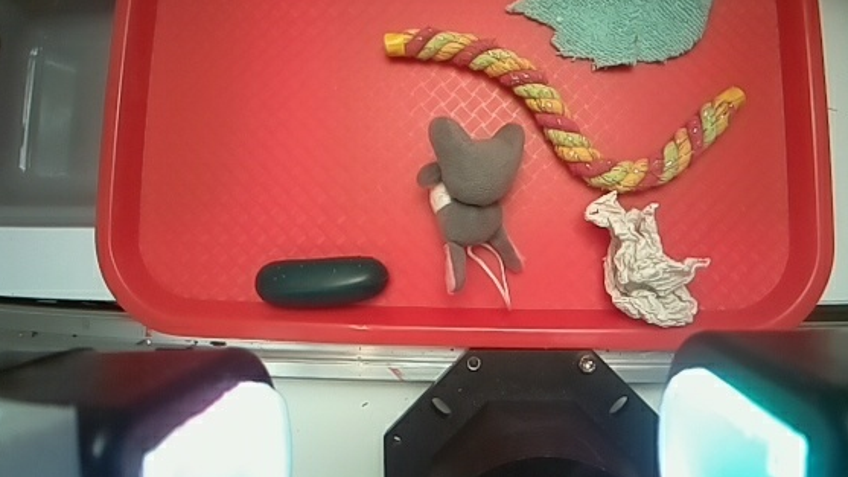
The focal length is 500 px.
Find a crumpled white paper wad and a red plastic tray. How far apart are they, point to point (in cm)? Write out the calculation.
Crumpled white paper wad: at (649, 261), depth ≈ 24.8 cm
Red plastic tray: at (226, 57), depth ≈ 29.3 cm
Difference across the image ≈ 26.0 cm
Depth difference = 29.3 − 24.8 = 4.5 cm
Distance = √(difference across the image² + depth difference²) = √(26.0² + 4.5²) = 26.4 cm
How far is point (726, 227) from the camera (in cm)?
27.6
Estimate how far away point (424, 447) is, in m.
0.257
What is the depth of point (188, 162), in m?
0.290
